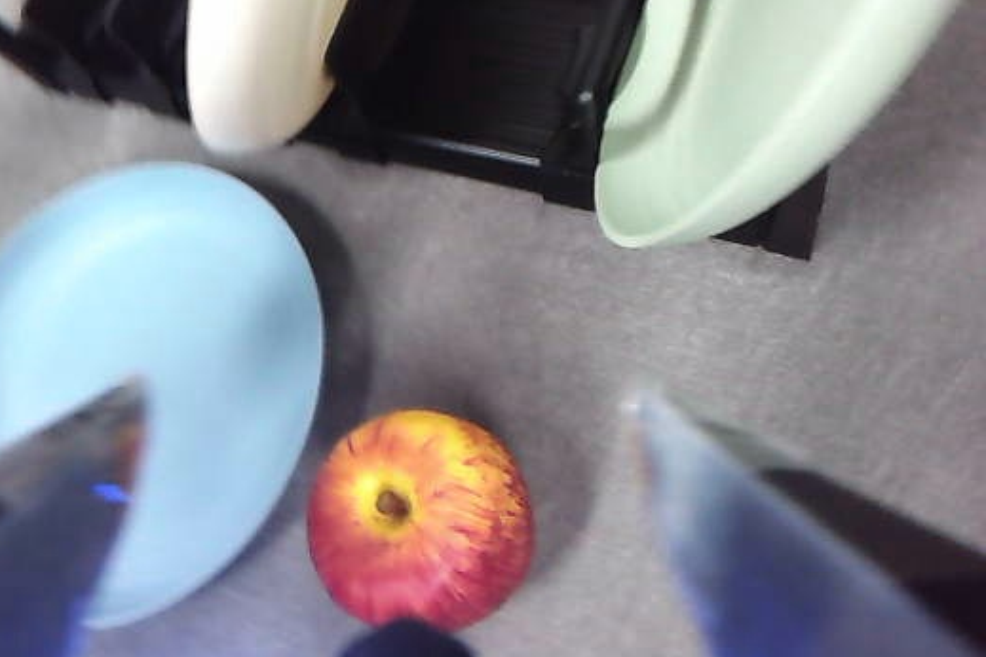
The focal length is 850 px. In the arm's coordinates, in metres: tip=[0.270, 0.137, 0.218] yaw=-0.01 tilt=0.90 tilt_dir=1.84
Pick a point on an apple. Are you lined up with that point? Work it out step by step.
Apple: pixel (418, 521)
Going straight down, the gripper lands at: (588, 585)
Error right in the picture ≈ -0.041 m
Error up in the picture ≈ 0.013 m
Picture right, in the arm's axes = (cos(yaw), sin(yaw)) = (cos(-0.01), sin(-0.01)) = (1.000, -0.010)
Picture up, in the arm's axes = (-sin(yaw), cos(yaw)) = (0.010, 1.000)
Move = error right × picture right + error up × picture up = -0.041 × (1.000, -0.010) + 0.013 × (0.010, 1.000) = (-0.041, 0.013) m
Goal = tip + move = (0.270, 0.137) + (-0.041, 0.013) = (0.229, 0.150) m
Distance to move = √((-0.041)² + 0.013²) = 0.043 m
Lined up (within 0.02 m)? 0.043 ≥ 0.02, so no
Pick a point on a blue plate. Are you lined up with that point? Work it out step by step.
Blue plate: pixel (156, 274)
Going straight down, the gripper lands at: (588, 585)
Error right in the picture ≈ -0.186 m
Error up in the picture ≈ 0.141 m
Picture right, in the arm's axes = (cos(yaw), sin(yaw)) = (cos(-0.01), sin(-0.01)) = (1.000, -0.010)
Picture up, in the arm's axes = (-sin(yaw), cos(yaw)) = (0.010, 1.000)
Move = error right × picture right + error up × picture up = -0.186 × (1.000, -0.010) + 0.141 × (0.010, 1.000) = (-0.185, 0.143) m
Goal = tip + move = (0.270, 0.137) + (-0.185, 0.143) = (0.085, 0.280) m
Distance to move = √((-0.185)² + 0.143²) = 0.234 m
Lined up (within 0.02 m)? 0.234 ≥ 0.02, so no
